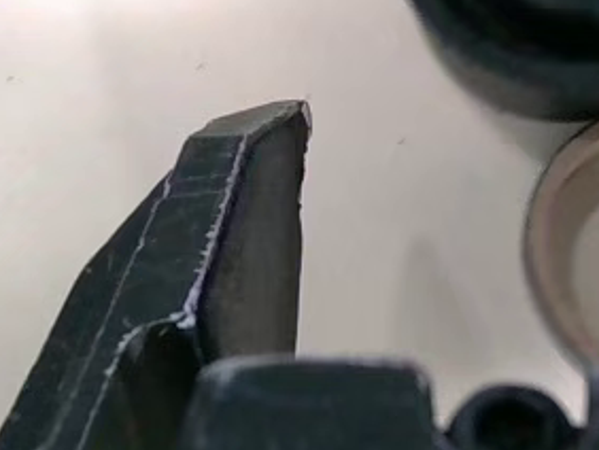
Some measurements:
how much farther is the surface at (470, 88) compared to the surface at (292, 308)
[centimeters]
around 2.3 cm
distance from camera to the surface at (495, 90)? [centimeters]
around 12.8 cm
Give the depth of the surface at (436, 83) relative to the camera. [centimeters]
around 14.1 cm
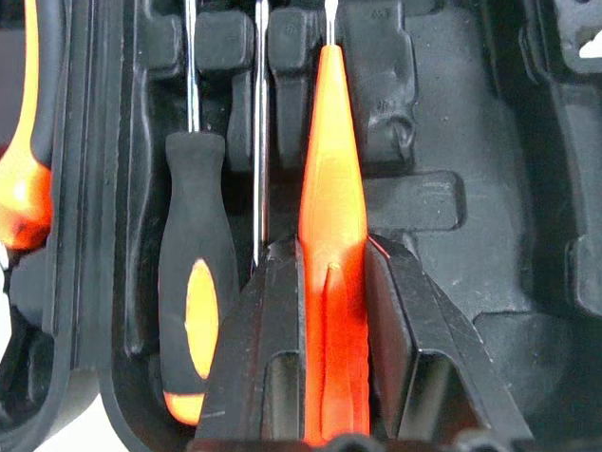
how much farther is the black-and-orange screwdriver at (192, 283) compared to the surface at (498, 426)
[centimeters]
around 4.4 cm
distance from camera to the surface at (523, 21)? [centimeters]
around 10.5 cm
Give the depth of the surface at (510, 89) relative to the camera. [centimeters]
around 11.0 cm
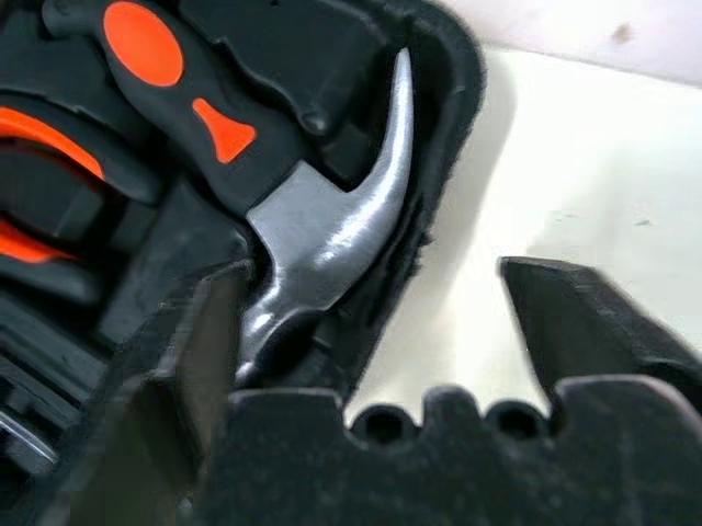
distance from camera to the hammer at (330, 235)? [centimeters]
around 11.3 cm
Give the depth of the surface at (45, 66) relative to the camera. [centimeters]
around 13.3 cm
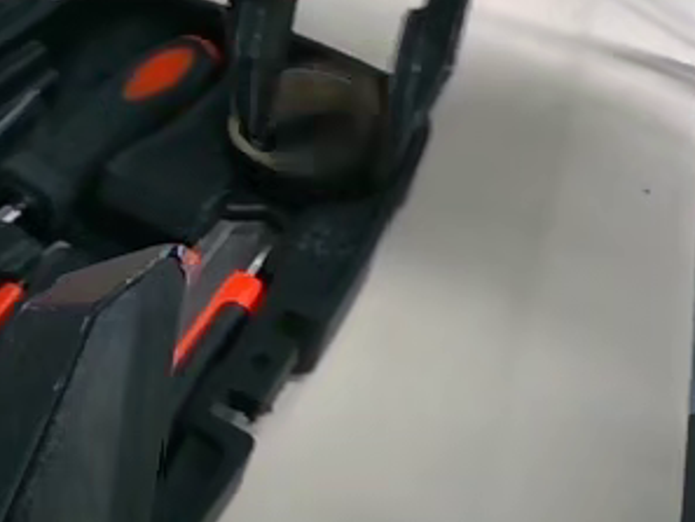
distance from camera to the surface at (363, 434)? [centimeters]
around 23.1 cm
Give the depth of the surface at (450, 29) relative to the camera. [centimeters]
around 25.4 cm
